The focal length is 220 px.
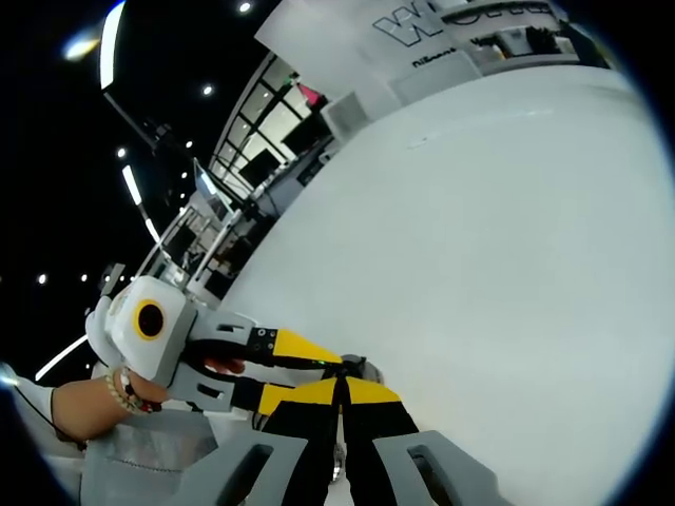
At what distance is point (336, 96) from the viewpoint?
1819mm

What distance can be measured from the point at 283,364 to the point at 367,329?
0.236 ft

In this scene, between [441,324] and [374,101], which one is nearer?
[441,324]

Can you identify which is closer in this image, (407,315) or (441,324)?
(441,324)

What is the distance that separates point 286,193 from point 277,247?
1825mm

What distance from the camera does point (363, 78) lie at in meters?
1.579

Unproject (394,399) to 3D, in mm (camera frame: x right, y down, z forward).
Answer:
(23, 54, 80)

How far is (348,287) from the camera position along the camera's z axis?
227 mm

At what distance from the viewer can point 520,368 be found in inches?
3.17

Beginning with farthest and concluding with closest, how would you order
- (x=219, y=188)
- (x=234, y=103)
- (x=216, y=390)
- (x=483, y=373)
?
1. (x=234, y=103)
2. (x=219, y=188)
3. (x=216, y=390)
4. (x=483, y=373)

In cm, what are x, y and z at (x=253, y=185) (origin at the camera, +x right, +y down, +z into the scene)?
(-110.1, -106.9, 254.1)

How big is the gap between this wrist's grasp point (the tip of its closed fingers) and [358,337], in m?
0.051

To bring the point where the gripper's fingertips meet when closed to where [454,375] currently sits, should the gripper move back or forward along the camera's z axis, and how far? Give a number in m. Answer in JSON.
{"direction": "back", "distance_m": 0.019}

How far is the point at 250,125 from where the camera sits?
3.358m

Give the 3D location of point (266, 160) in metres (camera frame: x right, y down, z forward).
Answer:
(-0.961, -1.409, 2.541)

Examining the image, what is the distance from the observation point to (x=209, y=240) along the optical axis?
13.291 feet

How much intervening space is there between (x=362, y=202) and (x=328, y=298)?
0.587 feet

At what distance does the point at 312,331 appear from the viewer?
8.55 inches

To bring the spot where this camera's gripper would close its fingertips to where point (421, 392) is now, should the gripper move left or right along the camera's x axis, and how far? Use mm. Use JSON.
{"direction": "right", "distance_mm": 45}

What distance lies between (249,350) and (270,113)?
13.663ft

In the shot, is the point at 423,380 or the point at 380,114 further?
the point at 380,114

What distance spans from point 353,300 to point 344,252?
0.285 feet

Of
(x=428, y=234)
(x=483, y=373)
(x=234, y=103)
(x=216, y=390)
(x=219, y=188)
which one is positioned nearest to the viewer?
(x=483, y=373)

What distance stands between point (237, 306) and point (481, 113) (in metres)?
0.637

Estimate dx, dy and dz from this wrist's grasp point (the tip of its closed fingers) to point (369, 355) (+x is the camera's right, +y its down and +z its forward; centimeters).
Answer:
(1.8, 0.3, 3.1)

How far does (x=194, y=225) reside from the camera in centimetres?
417.8

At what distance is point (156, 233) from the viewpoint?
399.2cm
